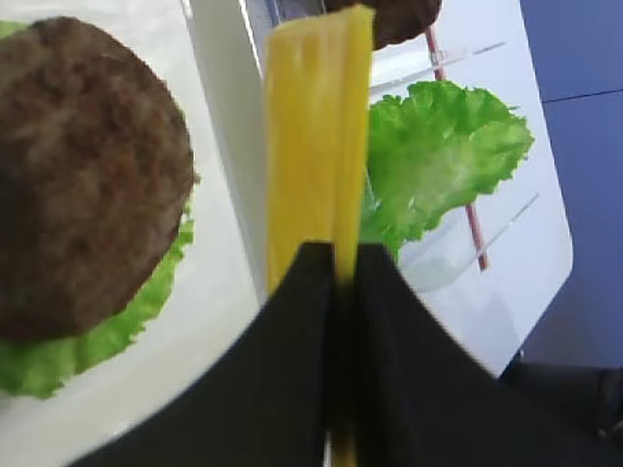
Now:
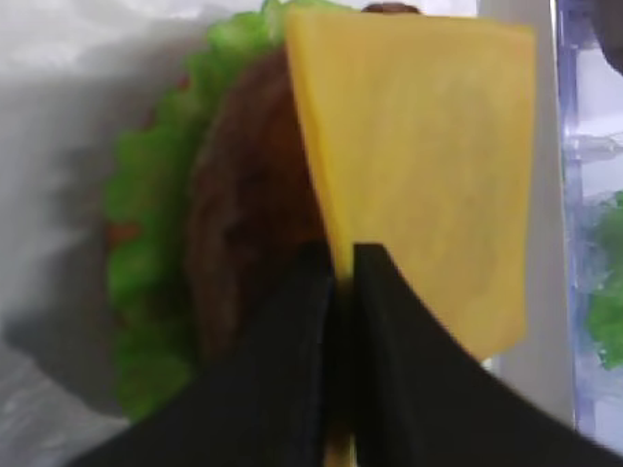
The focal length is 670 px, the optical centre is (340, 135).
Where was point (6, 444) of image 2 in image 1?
out of view
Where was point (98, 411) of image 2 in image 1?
out of view
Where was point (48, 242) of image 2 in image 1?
out of view
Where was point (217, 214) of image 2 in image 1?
out of view
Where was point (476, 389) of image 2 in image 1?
on the gripper
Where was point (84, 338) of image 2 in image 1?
out of view
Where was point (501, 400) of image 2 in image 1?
on the gripper
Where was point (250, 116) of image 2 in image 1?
out of view
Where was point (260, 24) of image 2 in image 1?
out of view
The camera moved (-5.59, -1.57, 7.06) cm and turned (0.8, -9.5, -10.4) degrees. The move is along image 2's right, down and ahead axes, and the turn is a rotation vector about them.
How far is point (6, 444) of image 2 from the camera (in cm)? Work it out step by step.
Match in image 1: out of view, so can't triangulate
Estimated depth ≈ 13.1 cm
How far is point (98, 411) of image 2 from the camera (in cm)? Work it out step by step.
Match in image 1: out of view, so can't triangulate
Estimated depth ≈ 14.3 cm
